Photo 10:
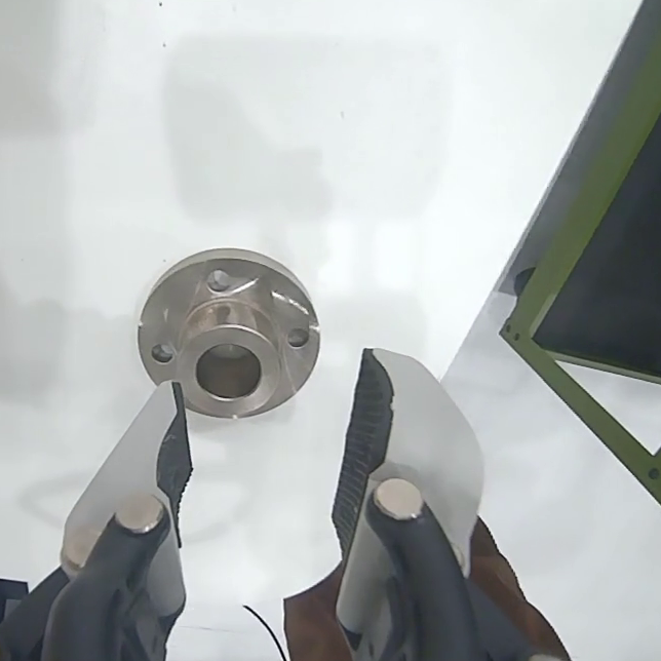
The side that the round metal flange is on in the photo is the left.
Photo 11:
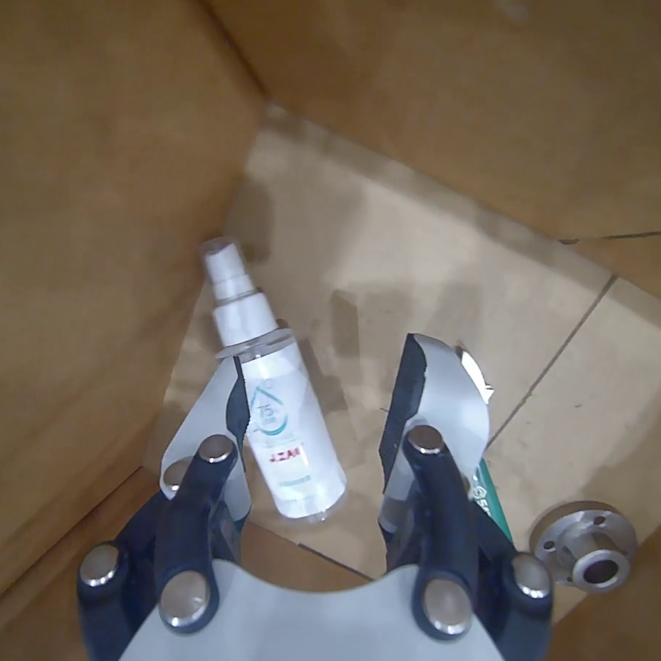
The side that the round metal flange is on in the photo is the right.
